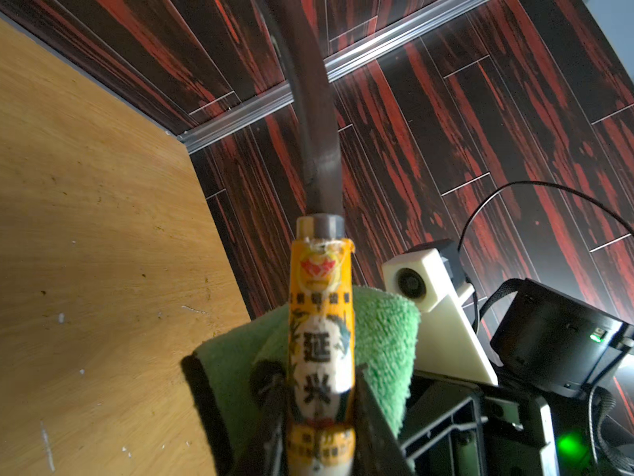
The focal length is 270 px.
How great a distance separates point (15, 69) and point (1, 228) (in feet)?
0.59

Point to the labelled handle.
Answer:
(319,350)

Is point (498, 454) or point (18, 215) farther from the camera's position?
point (18, 215)

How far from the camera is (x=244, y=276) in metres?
0.62

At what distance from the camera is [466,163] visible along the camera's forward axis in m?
0.59

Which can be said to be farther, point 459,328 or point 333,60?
point 333,60

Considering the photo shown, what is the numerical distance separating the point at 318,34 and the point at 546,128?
52.0cm

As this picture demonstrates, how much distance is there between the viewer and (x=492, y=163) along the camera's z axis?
58.9 centimetres

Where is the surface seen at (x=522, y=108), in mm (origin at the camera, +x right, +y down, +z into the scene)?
(449, -267, 589)

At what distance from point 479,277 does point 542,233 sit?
156 millimetres

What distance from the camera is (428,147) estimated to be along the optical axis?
0.60 metres

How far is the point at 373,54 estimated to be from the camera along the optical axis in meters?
0.62

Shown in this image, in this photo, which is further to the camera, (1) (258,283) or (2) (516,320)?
(1) (258,283)

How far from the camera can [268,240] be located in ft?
2.04

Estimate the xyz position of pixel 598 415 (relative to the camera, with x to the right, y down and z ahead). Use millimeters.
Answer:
(188, 111, 177)

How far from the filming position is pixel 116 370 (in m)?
0.25

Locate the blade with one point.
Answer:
[318,123]

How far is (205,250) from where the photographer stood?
503mm

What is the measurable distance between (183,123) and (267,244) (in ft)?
1.01
